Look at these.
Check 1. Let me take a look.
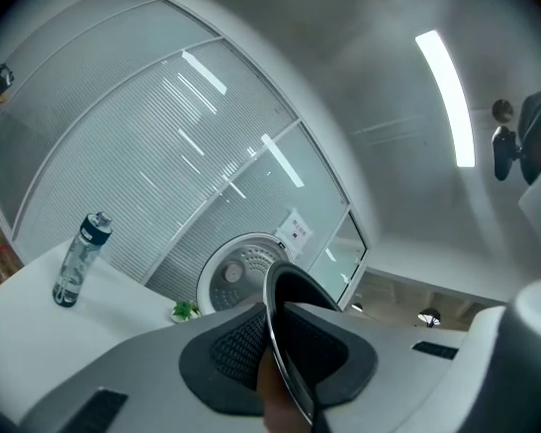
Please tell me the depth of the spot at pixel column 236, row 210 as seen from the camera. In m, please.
1.05
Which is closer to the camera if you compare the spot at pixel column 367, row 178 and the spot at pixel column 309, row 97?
spot at pixel column 309, row 97
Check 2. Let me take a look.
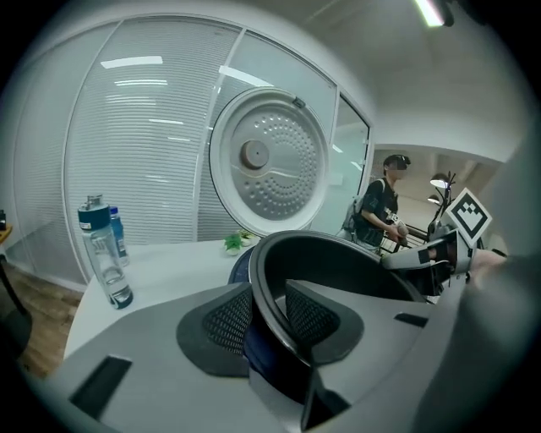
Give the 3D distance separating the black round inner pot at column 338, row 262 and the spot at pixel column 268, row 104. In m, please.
0.29
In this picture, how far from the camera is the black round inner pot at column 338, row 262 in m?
0.20
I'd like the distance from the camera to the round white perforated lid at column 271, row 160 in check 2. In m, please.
0.20
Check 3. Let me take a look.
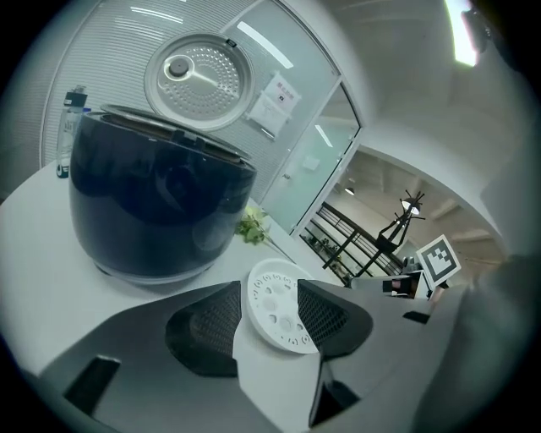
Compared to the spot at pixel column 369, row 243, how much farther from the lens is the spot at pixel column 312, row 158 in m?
0.47
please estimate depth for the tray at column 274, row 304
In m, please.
0.24
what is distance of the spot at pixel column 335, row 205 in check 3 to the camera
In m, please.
4.58
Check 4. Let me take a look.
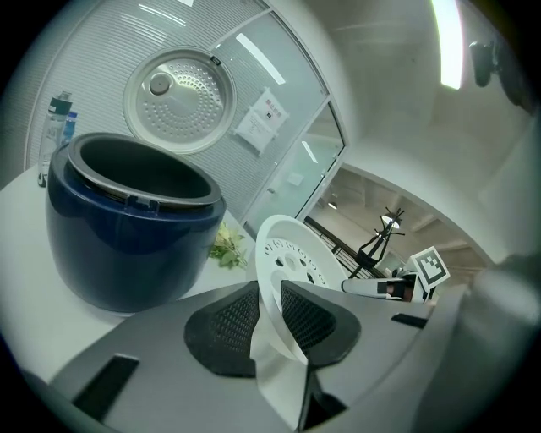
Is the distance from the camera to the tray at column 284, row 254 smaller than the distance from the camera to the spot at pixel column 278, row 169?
Yes.
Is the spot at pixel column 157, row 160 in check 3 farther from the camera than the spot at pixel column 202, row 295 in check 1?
No.
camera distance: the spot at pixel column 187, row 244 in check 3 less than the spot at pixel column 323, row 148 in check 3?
Yes.
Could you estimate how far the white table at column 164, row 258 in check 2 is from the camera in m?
0.39
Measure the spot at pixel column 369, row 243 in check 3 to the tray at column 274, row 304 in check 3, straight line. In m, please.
1.90
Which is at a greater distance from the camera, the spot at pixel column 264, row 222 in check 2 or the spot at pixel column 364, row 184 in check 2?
spot at pixel column 364, row 184 in check 2
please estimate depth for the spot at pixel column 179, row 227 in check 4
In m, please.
0.11
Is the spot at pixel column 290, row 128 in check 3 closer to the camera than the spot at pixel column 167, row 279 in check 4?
No.
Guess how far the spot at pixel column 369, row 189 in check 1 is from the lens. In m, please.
1.94
